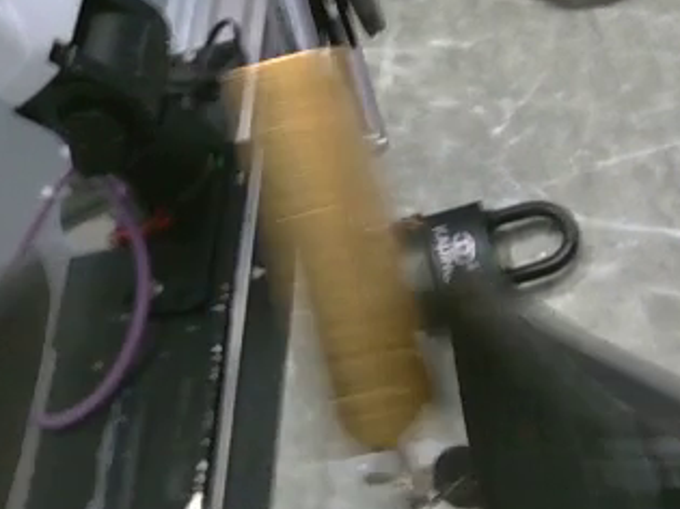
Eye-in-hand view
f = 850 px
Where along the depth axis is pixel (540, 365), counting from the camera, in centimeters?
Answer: 9.8 cm
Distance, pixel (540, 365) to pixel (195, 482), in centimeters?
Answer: 38.7 cm
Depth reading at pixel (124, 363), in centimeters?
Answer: 49.3 cm
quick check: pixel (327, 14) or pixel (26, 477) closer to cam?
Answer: pixel (327, 14)
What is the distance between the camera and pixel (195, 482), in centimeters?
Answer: 45.6 cm
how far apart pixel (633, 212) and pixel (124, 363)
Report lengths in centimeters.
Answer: 28.9 cm
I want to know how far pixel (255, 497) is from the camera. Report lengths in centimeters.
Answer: 44.4 cm
